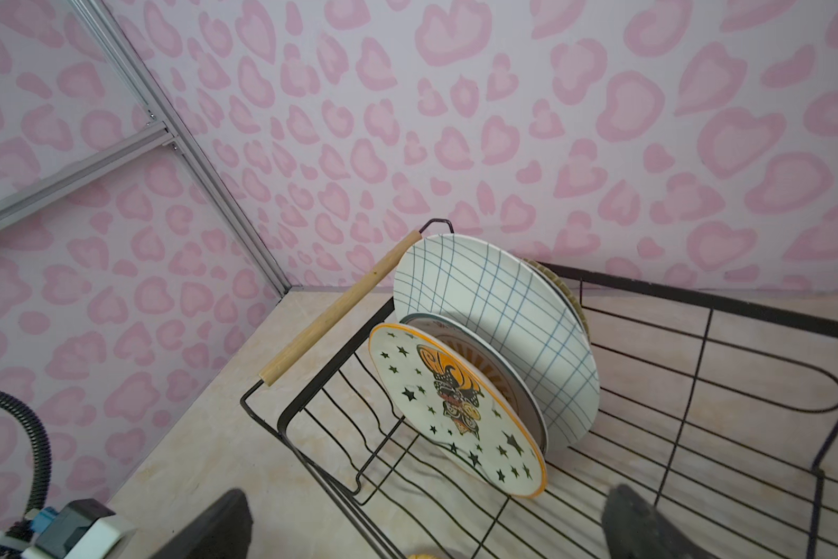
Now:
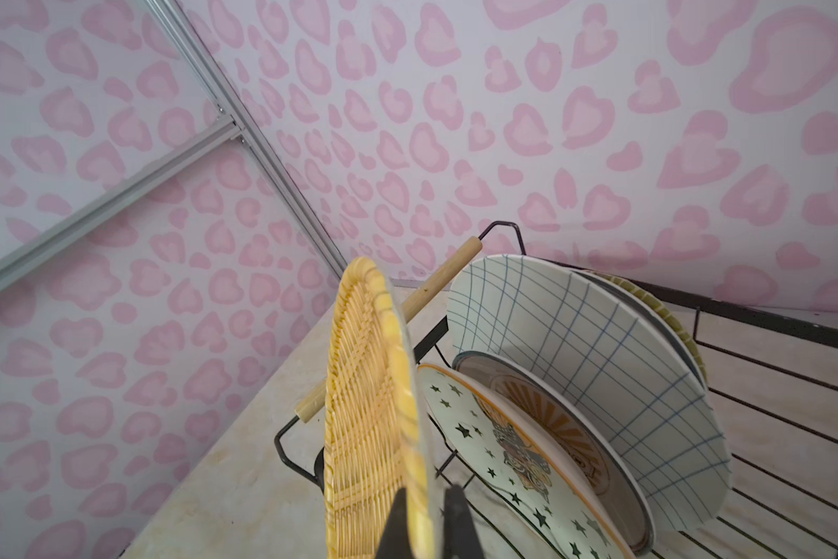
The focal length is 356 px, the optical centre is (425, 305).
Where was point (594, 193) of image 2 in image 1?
[508, 202]
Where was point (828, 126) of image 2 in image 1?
[657, 153]
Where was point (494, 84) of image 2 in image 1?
[425, 109]
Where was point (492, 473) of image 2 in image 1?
[433, 429]
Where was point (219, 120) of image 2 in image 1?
[150, 126]
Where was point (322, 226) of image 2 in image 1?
[259, 236]
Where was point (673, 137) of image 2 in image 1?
[562, 157]
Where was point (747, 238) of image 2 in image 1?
[617, 235]
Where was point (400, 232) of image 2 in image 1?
[340, 240]
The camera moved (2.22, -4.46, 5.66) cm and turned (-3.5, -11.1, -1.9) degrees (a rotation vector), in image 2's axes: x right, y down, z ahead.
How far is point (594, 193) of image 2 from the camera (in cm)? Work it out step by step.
Same point in image 1: (508, 202)
Lens distortion: small
Corrected for the turn = (508, 202) rotated by (3.5, 11.1, 1.9) degrees = (592, 174)
Disparity in y = 174 - 193 = -19 px
Pixels from centre = 174 - 305 = -131 px
Depth = (focal length * move down - pixels from centre * move ahead) / disparity = (356 * (-4.46) - (-131) * 5.66) / (-19) = (-1587.76 - (-741.46)) / (-19) = -846.3 / (-19) = 44.5 cm
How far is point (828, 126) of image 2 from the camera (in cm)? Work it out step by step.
Same point in image 1: (657, 153)
Lens distortion: small, but non-square pixels can throw off triangulation
Depth ≈ 30.2 cm
